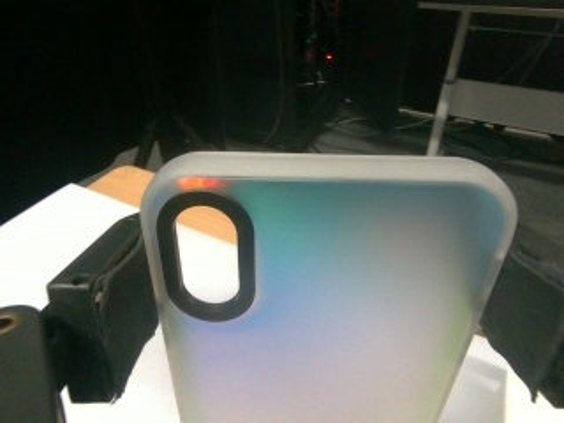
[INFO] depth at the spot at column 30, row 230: 0.5 meters
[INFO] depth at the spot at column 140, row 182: 0.6 meters
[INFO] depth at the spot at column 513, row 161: 1.7 meters
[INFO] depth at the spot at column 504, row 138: 1.9 meters
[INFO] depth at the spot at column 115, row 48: 1.3 meters
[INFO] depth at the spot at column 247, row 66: 1.4 meters
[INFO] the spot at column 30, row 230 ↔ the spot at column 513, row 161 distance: 1.9 meters
